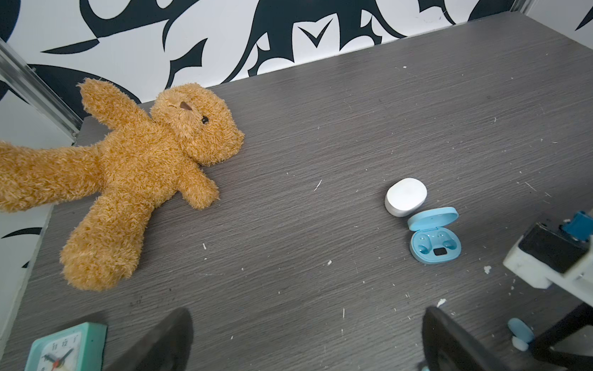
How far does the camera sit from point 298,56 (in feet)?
2.000

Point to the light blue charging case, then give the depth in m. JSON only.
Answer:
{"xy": [433, 241], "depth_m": 0.296}

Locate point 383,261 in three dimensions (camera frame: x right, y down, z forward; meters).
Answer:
(0.114, 0.092, 0.306)

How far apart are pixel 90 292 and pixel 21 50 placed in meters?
0.463

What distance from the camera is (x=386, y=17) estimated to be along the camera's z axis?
60.0 cm

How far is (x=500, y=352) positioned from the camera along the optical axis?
24.2 cm

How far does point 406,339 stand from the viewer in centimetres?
25.8

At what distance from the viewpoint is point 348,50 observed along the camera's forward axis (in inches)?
24.98

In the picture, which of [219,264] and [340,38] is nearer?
[219,264]

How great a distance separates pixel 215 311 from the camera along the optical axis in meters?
0.296

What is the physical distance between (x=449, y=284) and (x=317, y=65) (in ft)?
1.646

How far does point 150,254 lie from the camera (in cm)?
34.7

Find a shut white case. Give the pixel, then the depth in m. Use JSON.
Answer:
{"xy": [404, 197], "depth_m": 0.324}

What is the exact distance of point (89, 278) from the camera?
26.4cm

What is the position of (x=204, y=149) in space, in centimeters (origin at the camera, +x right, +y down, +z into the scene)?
(-14.4, -5.3, 38.3)

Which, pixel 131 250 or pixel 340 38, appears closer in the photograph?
pixel 131 250

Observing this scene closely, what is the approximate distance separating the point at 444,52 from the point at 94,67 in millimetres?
782

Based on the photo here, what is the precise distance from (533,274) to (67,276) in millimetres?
444
